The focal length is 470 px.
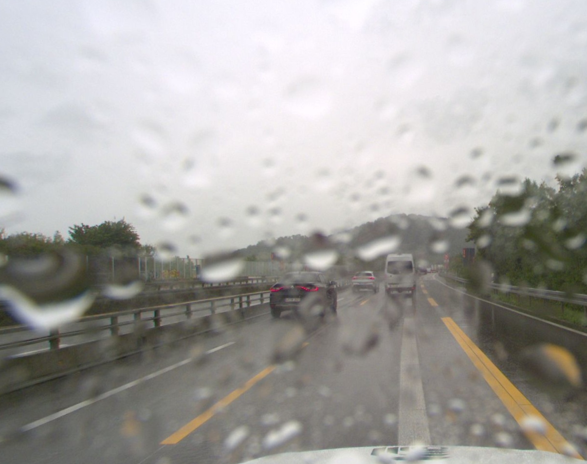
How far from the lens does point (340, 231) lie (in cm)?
6839

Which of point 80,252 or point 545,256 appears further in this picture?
point 80,252

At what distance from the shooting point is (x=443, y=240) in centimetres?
6569

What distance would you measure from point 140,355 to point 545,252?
84.5 feet

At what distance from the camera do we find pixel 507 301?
20812 millimetres

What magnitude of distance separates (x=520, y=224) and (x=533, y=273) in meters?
5.52

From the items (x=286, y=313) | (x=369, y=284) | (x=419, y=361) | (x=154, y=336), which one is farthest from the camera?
(x=369, y=284)

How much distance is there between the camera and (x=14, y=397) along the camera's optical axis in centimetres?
699

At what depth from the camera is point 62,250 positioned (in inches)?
2233

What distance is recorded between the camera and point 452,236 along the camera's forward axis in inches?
2569

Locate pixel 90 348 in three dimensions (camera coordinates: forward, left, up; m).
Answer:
(8.83, 3.24, -1.98)

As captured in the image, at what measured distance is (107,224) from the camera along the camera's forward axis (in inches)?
2741

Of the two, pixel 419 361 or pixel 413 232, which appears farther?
pixel 413 232

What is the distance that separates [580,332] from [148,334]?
952 cm

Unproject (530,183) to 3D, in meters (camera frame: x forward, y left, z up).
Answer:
(40.33, -21.92, 4.58)

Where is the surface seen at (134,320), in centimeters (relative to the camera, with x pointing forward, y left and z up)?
(1009, 294, -175)

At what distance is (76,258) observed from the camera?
189 ft

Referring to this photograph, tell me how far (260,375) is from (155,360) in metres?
3.09

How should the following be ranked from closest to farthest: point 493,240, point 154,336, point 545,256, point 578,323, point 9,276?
point 154,336 → point 578,323 → point 545,256 → point 493,240 → point 9,276

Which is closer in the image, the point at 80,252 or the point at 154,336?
the point at 154,336

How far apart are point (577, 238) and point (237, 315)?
1690 cm

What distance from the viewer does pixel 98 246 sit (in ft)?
226

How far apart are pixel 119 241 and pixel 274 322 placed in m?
58.2
